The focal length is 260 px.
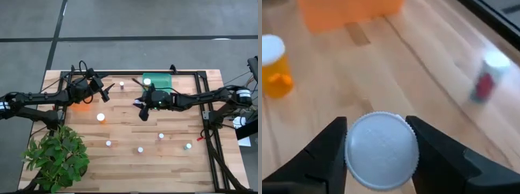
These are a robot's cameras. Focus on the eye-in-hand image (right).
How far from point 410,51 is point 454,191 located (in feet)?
1.030

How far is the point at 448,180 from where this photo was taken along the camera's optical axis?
0.232 feet

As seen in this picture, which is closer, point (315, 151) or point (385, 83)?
point (315, 151)

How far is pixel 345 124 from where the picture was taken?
0.096 meters

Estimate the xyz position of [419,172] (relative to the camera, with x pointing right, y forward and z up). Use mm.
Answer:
(9, 90, -25)

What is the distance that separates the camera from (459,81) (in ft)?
1.110

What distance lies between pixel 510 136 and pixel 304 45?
293mm

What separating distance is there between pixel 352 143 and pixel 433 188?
0.028 m

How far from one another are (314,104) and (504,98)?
0.749ft

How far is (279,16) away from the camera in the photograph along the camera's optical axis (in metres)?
0.413

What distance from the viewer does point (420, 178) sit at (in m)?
0.091

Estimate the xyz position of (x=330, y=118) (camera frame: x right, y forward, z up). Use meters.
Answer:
(-0.070, 0.292, -0.025)

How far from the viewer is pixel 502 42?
389 millimetres

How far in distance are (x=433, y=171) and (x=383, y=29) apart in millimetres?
344

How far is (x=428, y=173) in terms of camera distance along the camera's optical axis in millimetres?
83

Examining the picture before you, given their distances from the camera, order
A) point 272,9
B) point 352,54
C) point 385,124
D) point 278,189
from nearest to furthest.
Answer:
point 278,189 < point 385,124 < point 352,54 < point 272,9

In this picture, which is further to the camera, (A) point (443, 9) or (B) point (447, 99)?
(A) point (443, 9)

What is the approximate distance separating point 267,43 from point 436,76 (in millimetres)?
212

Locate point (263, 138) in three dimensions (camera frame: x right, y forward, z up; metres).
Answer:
(-0.142, 0.270, -0.046)

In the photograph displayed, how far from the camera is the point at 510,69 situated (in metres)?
0.355

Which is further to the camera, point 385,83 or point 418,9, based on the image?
point 418,9

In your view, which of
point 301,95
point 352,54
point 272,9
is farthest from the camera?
point 272,9

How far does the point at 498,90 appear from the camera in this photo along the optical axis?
0.331 metres
